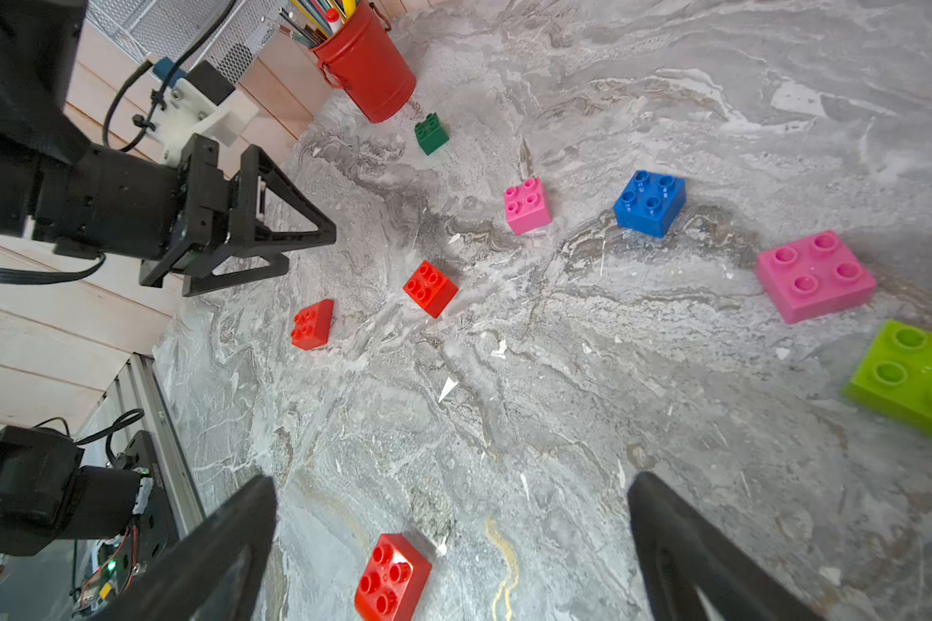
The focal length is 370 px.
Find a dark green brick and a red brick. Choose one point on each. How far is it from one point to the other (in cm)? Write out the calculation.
Dark green brick: pixel (431, 133), depth ≈ 42.3 cm
Red brick: pixel (392, 577), depth ≈ 22.2 cm
Offset across the image ≈ 32.5 cm
Depth offset = 42.3 - 22.2 = 20.1 cm
Distance = √(offset across the image² + depth offset²) = √(32.5² + 20.1²) = 38.2 cm
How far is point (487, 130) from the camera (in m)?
0.405
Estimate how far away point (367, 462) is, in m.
0.294
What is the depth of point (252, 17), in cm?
56.2
